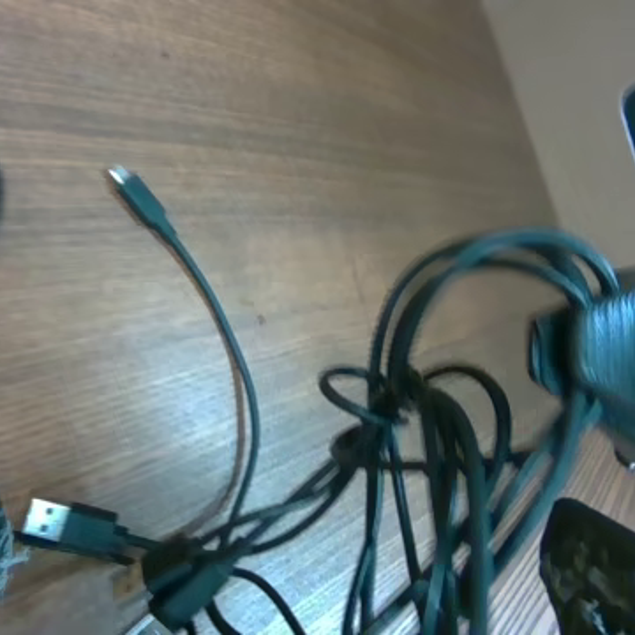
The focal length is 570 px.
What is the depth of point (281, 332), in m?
0.311
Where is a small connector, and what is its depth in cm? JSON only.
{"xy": [134, 193], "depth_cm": 26.3}
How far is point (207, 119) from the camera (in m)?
0.312
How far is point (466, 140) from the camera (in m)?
0.568
